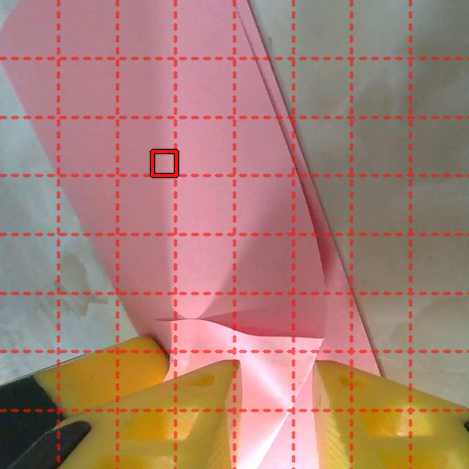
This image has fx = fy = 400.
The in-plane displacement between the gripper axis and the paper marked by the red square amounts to 0.030 m to the left and 0.041 m up.
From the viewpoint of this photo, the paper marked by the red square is 0.107 m away.
